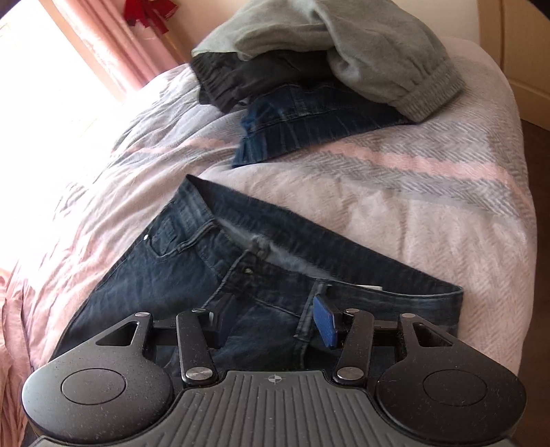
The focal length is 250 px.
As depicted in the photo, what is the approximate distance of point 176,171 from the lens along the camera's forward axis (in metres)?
0.45

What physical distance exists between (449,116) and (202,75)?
394 millimetres

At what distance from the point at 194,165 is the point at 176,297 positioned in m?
0.26

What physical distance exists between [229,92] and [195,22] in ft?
5.53

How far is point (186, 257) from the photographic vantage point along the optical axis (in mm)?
296

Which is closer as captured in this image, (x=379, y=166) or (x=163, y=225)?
(x=379, y=166)

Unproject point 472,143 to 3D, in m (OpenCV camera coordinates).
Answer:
(0.234, -0.104, 0.219)

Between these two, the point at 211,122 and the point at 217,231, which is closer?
the point at 217,231

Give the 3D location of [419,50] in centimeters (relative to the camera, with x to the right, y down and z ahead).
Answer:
(19.3, -24.0, 23.2)

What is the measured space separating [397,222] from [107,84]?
1.92 meters

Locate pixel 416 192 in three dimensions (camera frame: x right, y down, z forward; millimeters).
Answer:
(155, -44, 245)

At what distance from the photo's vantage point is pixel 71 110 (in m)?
1.55

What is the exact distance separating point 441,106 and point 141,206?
541 millimetres

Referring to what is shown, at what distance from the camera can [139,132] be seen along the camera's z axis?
2.200 feet

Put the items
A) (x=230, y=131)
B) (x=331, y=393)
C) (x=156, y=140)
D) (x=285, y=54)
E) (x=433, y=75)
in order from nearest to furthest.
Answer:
(x=331, y=393) → (x=433, y=75) → (x=285, y=54) → (x=230, y=131) → (x=156, y=140)

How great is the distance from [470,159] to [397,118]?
13.3 cm

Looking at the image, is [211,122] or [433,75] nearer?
[433,75]

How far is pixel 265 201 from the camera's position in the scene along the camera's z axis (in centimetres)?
31.1

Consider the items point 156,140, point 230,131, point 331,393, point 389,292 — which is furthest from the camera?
point 156,140

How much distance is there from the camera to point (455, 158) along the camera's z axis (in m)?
0.23

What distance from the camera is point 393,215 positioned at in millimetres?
239

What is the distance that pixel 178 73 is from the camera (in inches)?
32.25

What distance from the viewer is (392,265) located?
0.661ft
